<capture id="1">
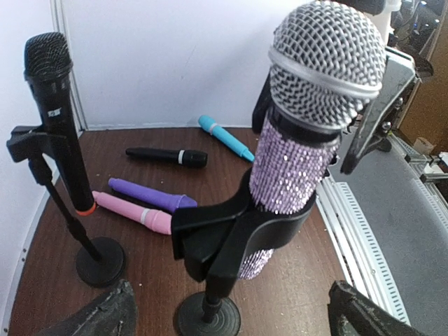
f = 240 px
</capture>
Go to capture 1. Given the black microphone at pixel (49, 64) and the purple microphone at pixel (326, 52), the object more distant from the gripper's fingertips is the black microphone.
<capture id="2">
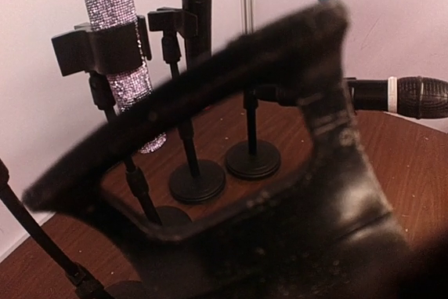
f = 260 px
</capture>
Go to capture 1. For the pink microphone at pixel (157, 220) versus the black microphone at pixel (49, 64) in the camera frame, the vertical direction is down.
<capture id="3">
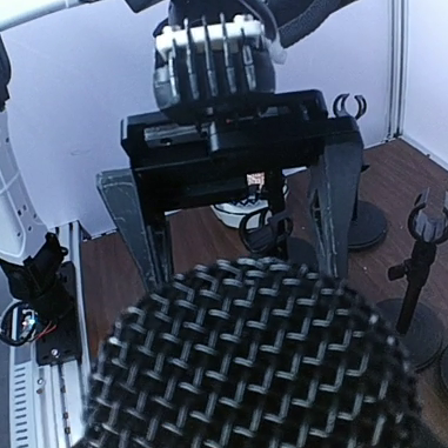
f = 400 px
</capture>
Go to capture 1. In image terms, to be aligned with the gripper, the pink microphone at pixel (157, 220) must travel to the right.
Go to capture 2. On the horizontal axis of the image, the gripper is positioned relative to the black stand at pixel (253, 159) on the right.
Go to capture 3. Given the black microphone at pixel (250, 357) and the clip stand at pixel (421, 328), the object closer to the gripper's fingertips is the black microphone.
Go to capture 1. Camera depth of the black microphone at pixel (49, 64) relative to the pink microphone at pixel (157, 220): closer.
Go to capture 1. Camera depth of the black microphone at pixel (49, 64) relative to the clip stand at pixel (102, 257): closer.
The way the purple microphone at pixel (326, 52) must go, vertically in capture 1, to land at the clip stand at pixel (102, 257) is down.
